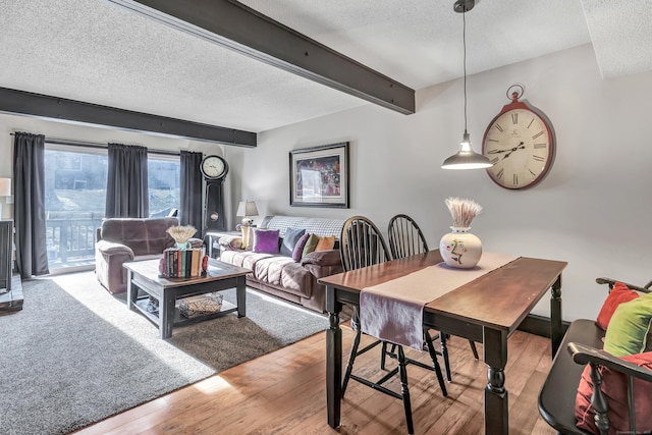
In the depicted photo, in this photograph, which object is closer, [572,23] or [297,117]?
[572,23]

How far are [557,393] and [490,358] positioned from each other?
313 mm

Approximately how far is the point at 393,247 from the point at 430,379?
3.25 ft

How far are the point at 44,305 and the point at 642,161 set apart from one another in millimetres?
5604

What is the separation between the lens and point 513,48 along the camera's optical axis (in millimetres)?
2635

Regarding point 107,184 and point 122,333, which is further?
point 107,184

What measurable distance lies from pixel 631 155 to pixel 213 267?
368cm

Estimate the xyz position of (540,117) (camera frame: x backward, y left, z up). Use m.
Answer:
(-2.77, -1.80, 0.84)

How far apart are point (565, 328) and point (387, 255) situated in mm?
1652

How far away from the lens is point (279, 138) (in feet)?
17.6

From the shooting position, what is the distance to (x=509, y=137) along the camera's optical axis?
9.62ft

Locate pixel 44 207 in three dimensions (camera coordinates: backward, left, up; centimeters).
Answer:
(-482, 411, 15)

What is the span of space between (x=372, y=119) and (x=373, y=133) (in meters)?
0.17

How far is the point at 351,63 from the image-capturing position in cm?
284

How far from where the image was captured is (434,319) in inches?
51.8

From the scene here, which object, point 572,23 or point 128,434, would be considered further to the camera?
point 572,23

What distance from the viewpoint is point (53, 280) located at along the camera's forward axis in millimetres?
4578

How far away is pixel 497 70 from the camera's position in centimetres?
301

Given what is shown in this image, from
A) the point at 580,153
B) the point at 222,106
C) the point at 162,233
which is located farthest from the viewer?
the point at 162,233

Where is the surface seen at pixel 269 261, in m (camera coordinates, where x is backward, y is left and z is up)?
(-3.93, 0.67, -0.52)

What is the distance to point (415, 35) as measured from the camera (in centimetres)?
242

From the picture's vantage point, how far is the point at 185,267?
2.99 m

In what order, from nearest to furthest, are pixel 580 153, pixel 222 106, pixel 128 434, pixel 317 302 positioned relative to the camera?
pixel 128 434
pixel 580 153
pixel 317 302
pixel 222 106
